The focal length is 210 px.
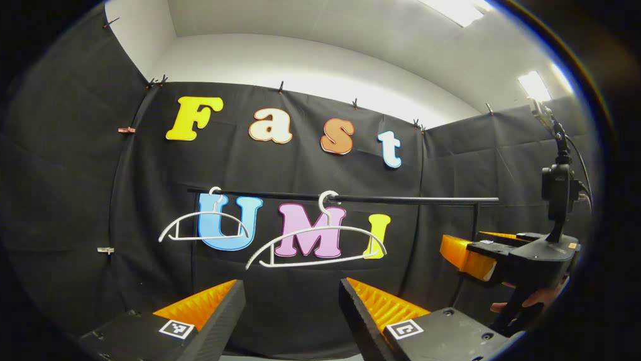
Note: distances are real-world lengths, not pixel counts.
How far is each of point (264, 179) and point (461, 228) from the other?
1125 millimetres

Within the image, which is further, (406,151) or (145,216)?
(406,151)

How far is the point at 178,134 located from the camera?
0.834m

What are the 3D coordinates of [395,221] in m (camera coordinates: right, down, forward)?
(0.450, 0.263, 1.111)

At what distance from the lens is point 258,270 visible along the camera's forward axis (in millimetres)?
833

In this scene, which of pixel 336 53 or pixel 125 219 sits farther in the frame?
pixel 336 53

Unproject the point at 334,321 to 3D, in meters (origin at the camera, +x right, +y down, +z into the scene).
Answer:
(0.111, 0.894, 0.870)

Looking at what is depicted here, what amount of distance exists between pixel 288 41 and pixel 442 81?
73.76 inches

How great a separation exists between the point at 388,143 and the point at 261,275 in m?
1.130

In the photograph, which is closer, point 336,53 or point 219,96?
point 219,96

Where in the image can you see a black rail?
(412, 199)

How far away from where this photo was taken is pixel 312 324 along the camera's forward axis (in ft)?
2.749

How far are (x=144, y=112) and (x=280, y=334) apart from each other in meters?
1.641

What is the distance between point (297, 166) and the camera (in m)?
1.046

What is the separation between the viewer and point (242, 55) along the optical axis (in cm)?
126.6

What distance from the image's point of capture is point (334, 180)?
42.65 inches

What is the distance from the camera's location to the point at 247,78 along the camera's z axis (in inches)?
48.34

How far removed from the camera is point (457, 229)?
3.014 ft
